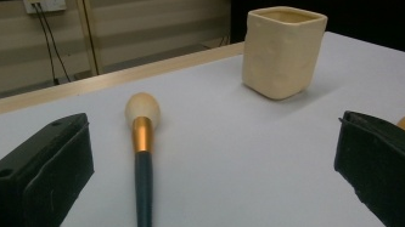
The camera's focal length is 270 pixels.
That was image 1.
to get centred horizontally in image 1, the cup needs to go left.
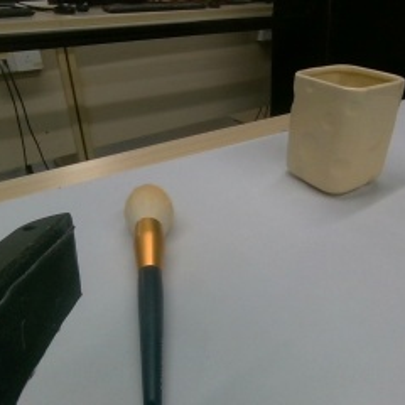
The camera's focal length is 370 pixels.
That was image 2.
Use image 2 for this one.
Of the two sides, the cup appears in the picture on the right.
